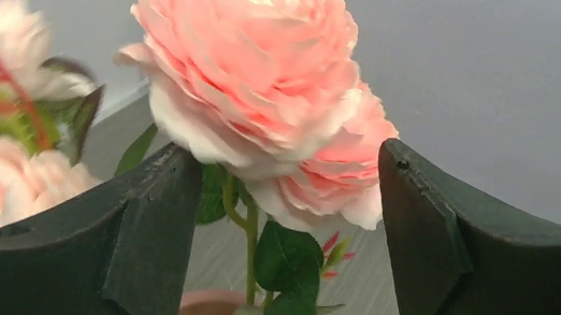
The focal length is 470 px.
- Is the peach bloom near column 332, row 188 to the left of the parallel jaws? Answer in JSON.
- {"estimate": false}
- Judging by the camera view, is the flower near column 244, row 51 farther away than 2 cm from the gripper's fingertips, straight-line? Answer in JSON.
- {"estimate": true}
